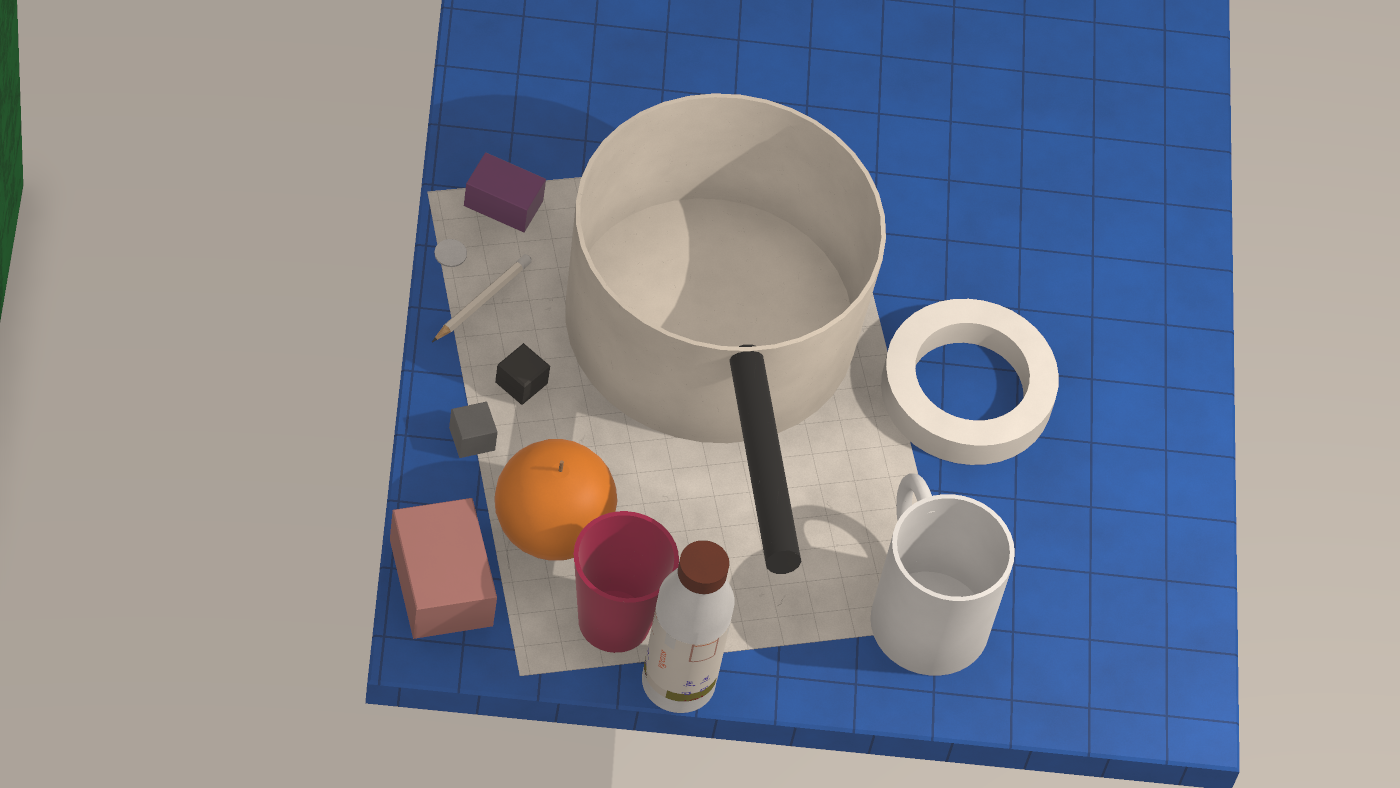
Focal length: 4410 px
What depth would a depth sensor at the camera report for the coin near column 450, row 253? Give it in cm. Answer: 292
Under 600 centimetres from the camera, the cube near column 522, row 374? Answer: Yes
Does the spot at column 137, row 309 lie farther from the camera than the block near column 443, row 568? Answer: Yes
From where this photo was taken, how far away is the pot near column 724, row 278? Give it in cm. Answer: 293
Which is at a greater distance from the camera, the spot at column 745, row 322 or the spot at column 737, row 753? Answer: spot at column 737, row 753
